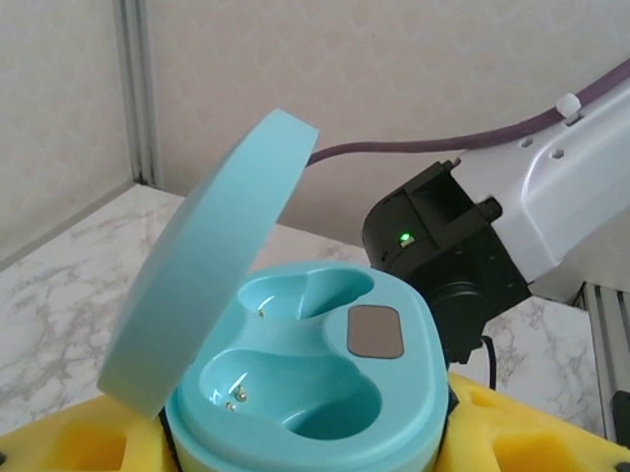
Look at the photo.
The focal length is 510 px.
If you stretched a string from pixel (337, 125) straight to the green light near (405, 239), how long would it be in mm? approx. 522 mm
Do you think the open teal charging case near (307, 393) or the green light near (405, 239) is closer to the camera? the open teal charging case
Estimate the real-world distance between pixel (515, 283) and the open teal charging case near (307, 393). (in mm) approx. 195 mm
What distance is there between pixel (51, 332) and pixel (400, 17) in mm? approx. 561 mm
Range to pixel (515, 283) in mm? approx. 253 mm
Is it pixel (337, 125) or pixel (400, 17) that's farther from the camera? pixel (337, 125)
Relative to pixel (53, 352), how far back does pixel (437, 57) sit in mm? approx. 138 mm
